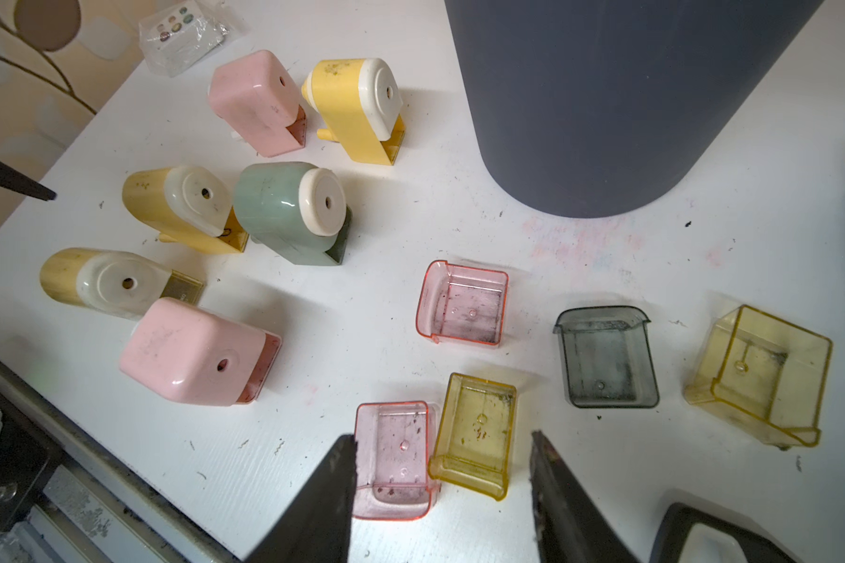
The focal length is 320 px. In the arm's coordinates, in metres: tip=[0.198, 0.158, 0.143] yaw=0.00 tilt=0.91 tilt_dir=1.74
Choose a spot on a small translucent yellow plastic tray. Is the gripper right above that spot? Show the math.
Small translucent yellow plastic tray: at (475, 430)
Spot straight below the gripper: (487, 444)
Offset right in the image ≈ -0.008 m
Offset up in the image ≈ 0.008 m
Image right, in the arm's axes = (cos(yaw), sin(yaw)) = (cos(0.00), sin(0.00)) = (1.000, 0.000)
Image up, in the arm's axes = (-sin(yaw), cos(yaw)) = (0.000, 1.000)
Move = offset right × image right + offset up × image up = -0.008 × (1.000, 0.000) + 0.008 × (0.000, 1.000) = (-0.008, 0.008) m
Goal = tip + move = (0.198, 0.158) + (-0.008, 0.008) = (0.190, 0.166) m
Distance to move = √((-0.008)² + 0.008²) = 0.011 m
Lined up (within 0.02 m)? 0.011 < 0.02, so yes
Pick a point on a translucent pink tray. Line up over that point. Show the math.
Translucent pink tray: at (393, 455)
Spot straight below the gripper: (487, 444)
Offset right in the image ≈ -0.069 m
Offset up in the image ≈ -0.008 m
Image right, in the arm's axes = (cos(yaw), sin(yaw)) = (cos(0.00), sin(0.00)) = (1.000, 0.000)
Image up, in the arm's axes = (-sin(yaw), cos(yaw)) = (0.000, 1.000)
Move = offset right × image right + offset up × image up = -0.069 × (1.000, 0.000) + (-0.008) × (0.000, 1.000) = (-0.069, -0.008) m
Goal = tip + move = (0.198, 0.158) + (-0.069, -0.008) = (0.129, 0.150) m
Distance to move = √((-0.069)² + (-0.008)²) = 0.069 m
Lined up already (within 0.02 m)? 0.069 ≥ 0.02, so no
